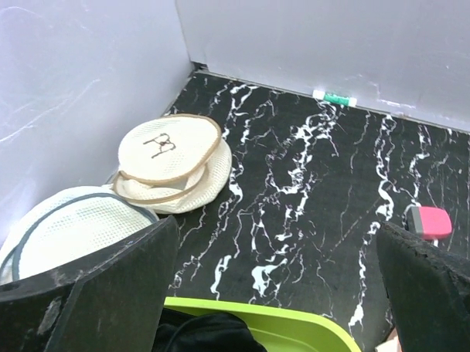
### Which vertical rule-of-thirds line is the pink eraser nearer to: left or right?
a: left
b: right
b

### With the camera turning leftward, would whatever is at the centre of the current view leave the shot later or earlier than the pink eraser?
a: later
b: earlier
a

